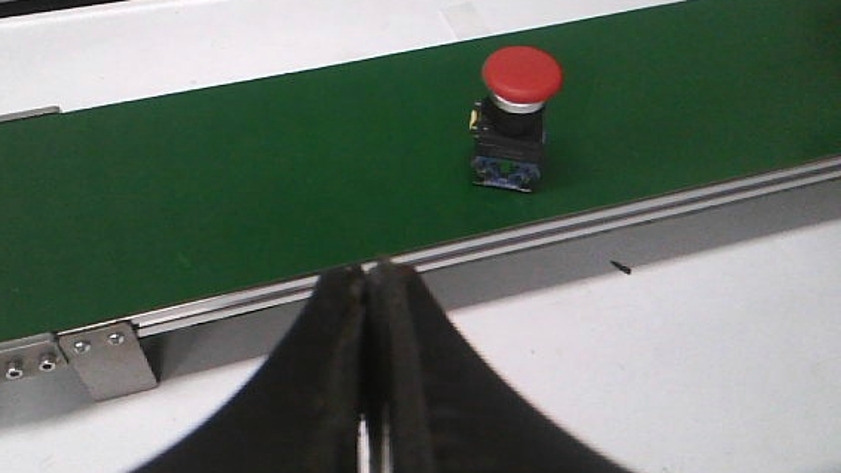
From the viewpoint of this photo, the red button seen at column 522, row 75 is 358 mm away.
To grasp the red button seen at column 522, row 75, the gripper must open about 38 mm.
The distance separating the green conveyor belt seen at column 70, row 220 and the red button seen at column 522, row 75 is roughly 244 mm.
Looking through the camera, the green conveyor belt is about 384 mm away.
